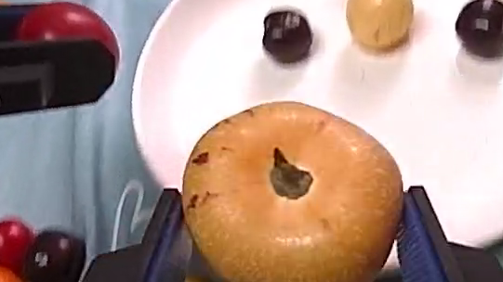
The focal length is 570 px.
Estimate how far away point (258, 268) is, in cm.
10.0
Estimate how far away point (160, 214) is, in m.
0.107
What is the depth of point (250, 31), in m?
0.350
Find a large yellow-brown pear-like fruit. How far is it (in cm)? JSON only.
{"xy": [292, 212], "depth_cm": 10.3}
